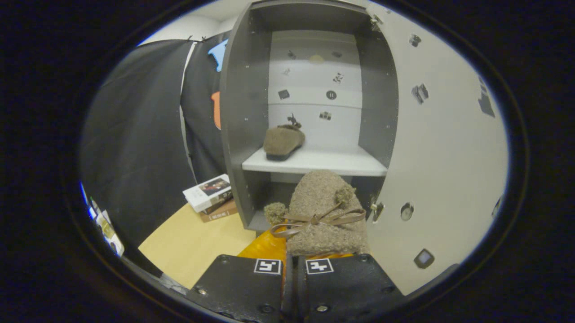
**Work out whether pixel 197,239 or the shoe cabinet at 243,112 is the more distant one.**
Pixel 197,239

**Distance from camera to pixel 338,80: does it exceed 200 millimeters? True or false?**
True

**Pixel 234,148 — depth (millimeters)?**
Around 300 millimeters

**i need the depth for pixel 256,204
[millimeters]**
Around 434 millimeters

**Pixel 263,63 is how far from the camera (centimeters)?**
Around 36.5 centimeters

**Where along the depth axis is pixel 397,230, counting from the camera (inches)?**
Around 7.8 inches

